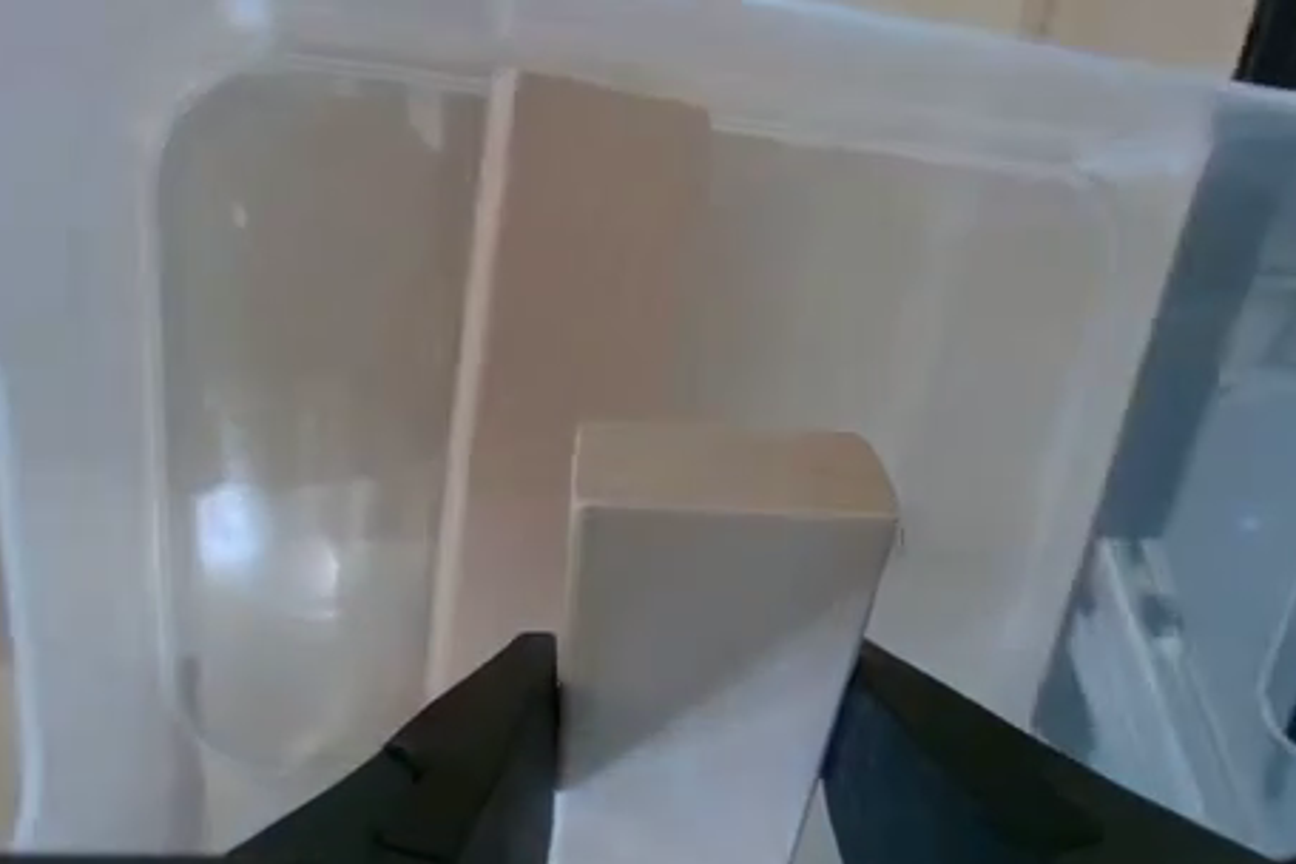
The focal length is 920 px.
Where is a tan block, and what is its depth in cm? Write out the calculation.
Location: (711, 655)
Edge pixels: (557, 659), (847, 674)
Span in pixels = sqrt((847 - 557)**2 + (674 - 659)**2) = 290 px
Actual span ~ 2.9 cm
Distance from the camera = focal length * actual span / span in pixels = 920 * 2.9 / 290 = 9.2 cm
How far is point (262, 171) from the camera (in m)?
0.133
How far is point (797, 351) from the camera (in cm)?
16.8
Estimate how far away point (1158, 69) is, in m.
0.173
